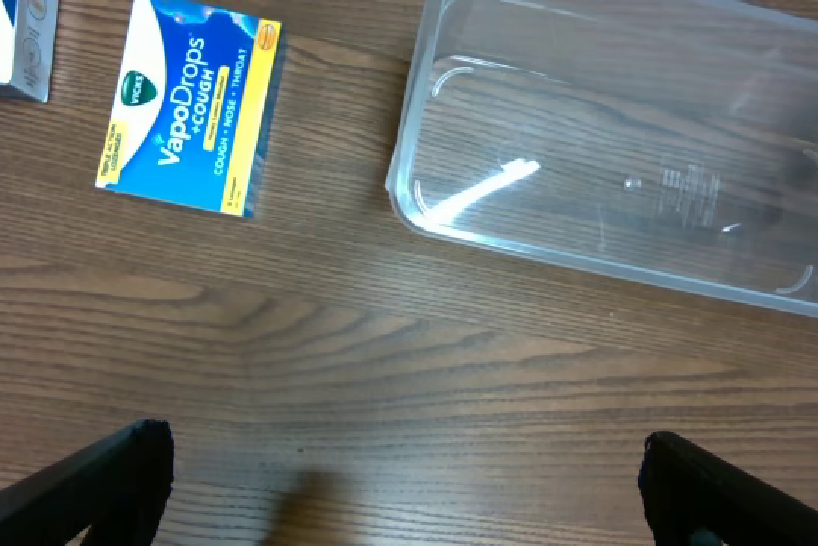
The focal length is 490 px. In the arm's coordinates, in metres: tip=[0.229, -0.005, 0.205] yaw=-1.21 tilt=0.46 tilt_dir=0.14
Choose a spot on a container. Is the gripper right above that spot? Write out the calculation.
Container: pixel (626, 128)
Where the gripper would land: (366, 323)
Offset right in the image ≈ 0.169 m
Offset up in the image ≈ 0.129 m
Image right, in the arm's axes = (cos(yaw), sin(yaw)) = (cos(-1.21), sin(-1.21)) = (0.353, -0.936)
Image up, in the arm's axes = (-sin(yaw), cos(yaw)) = (0.936, 0.353)
Move = offset right * image right + offset up * image up = 0.169 * (0.353, -0.936) + 0.129 * (0.936, 0.353) = (0.180, -0.113) m
Goal = tip + move = (0.229, -0.005) + (0.180, -0.113) = (0.409, -0.118) m
Distance to move = sqrt(0.180^2 + (-0.113)^2) = 0.213 m
Lined up (within 0.02 m)? 0.213 >= 0.02, so no
